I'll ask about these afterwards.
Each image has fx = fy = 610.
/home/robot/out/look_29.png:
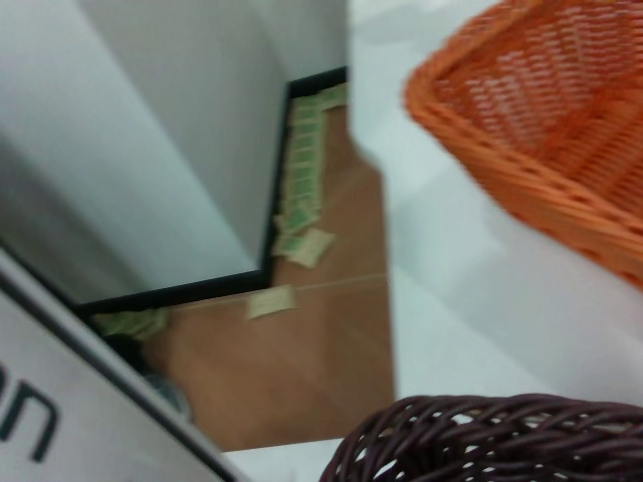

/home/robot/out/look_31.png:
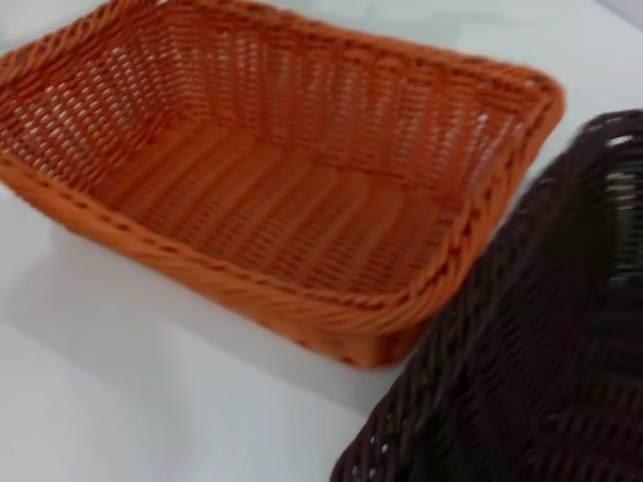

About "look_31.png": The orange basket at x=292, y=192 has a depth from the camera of 394 millimeters.
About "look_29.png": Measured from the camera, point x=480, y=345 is 307 millimeters away.
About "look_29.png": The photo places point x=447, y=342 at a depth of 317 millimeters.
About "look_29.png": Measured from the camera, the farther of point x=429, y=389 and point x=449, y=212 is point x=449, y=212.
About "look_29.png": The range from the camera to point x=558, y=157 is 380 millimeters.
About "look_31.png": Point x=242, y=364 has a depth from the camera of 320 millimeters.
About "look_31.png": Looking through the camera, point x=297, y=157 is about 416 millimeters away.
